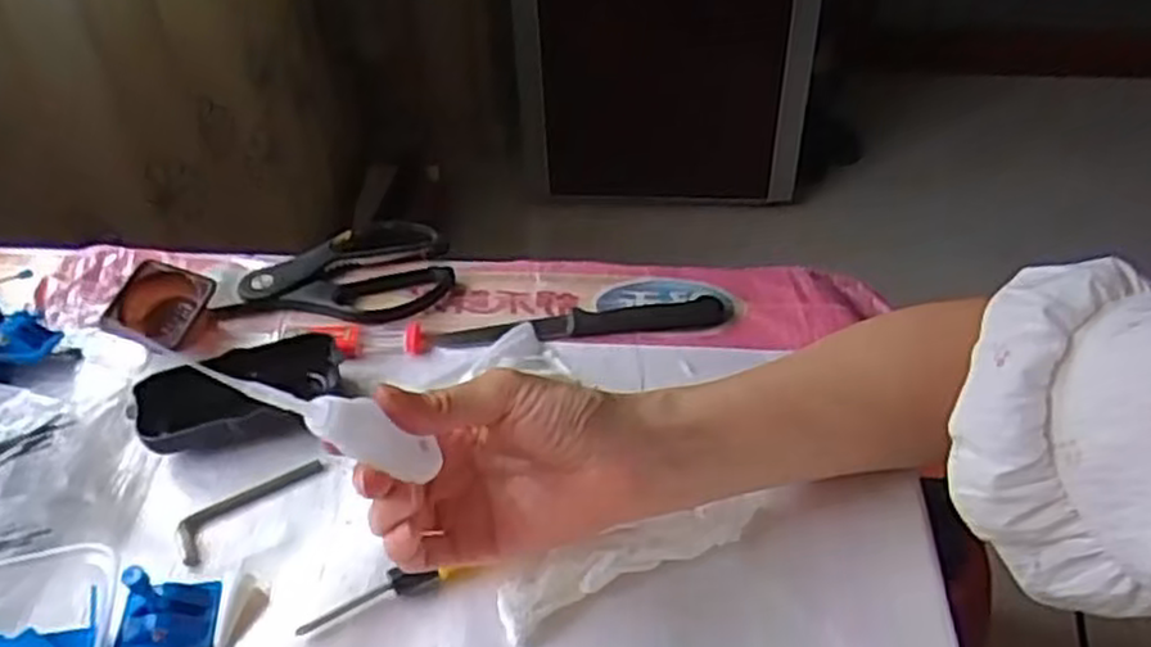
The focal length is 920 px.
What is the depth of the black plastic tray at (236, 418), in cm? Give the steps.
Opposite edges: (131, 416), (340, 363)
Real span parallel to the image plane ≈ 11.9 cm
Apparent span = √((340 - 131)² + (416 - 363)²) = 216 px
Depth = focal length × real span / apparent span = 920 × 11.9 / 216 = 50.7 cm
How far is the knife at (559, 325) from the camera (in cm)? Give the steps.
Opposite edges: (427, 340), (732, 309)
Real span parallel to the image plane ≈ 19.0 cm
Apparent span = √((732 - 427)² + (340 - 309)²) = 307 px
Depth = focal length × real span / apparent span = 920 × 19.0 / 307 = 56.9 cm
